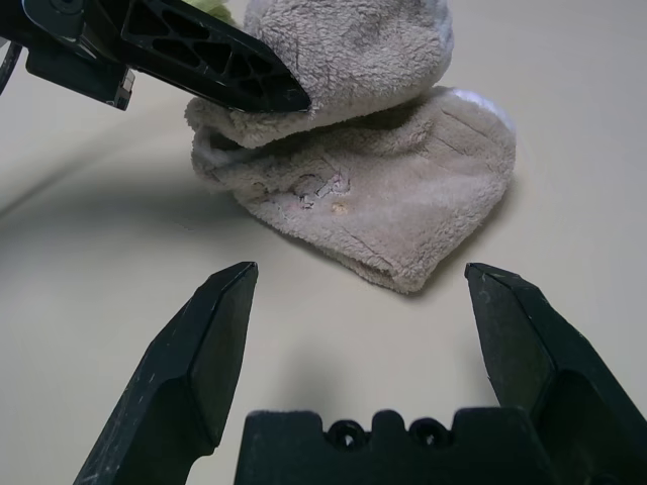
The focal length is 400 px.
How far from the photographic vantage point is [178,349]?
82 millimetres

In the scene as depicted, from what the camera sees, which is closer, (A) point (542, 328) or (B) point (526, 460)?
(B) point (526, 460)

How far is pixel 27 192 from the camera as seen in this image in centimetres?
24.3

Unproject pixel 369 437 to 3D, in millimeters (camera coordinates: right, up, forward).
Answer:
(8, -29, 62)

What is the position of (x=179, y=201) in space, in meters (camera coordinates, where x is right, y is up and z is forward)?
(-0.082, 0.027, 0.237)

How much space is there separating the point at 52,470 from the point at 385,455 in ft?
0.501

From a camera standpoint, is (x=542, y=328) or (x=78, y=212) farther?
(x=78, y=212)

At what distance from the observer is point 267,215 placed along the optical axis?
0.689 feet

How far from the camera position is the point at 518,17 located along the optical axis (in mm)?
351

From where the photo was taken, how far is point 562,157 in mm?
222

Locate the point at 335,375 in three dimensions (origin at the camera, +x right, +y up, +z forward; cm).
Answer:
(0.8, -5.3, 16.4)

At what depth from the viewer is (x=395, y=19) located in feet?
0.590

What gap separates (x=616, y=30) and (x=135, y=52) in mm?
377

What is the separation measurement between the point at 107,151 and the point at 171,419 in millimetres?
240

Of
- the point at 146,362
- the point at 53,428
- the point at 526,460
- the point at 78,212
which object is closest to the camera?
the point at 526,460

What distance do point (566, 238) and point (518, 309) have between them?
0.405 ft

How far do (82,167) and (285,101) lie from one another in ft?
0.521

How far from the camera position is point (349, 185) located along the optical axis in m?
0.198

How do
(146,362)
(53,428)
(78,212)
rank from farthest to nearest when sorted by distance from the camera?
(78,212), (53,428), (146,362)

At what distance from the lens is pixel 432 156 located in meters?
0.202

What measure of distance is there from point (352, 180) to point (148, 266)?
11.5cm

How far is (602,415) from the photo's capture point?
0.224ft

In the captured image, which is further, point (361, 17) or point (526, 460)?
point (361, 17)
